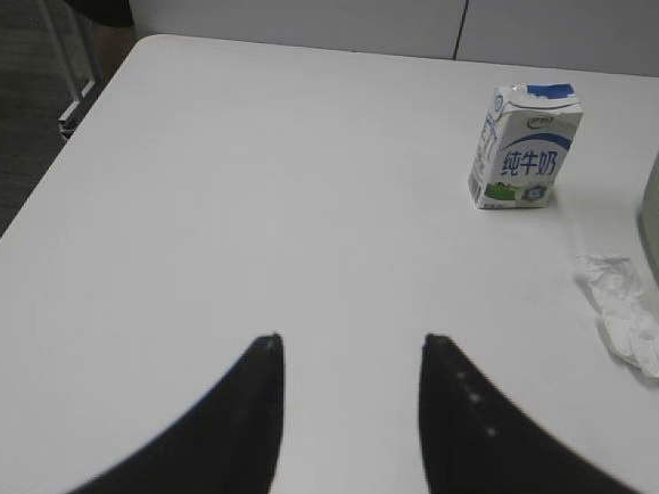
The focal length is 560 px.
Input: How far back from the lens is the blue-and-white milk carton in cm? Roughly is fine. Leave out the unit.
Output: 46
